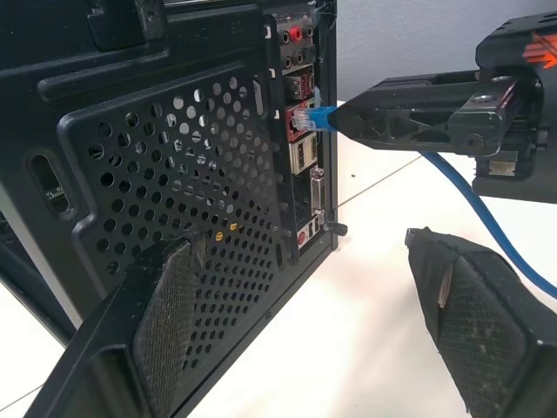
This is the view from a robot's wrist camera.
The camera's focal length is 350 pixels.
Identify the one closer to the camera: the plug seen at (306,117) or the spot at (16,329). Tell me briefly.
The plug seen at (306,117), by the look of it.
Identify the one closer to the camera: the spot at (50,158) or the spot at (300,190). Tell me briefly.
The spot at (50,158), by the look of it.
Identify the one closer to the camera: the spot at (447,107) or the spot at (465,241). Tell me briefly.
The spot at (465,241), by the look of it.
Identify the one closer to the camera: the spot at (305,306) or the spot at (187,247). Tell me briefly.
The spot at (187,247), by the look of it.
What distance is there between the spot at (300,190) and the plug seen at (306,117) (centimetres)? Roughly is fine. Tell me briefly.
Somewhere around 5 cm.
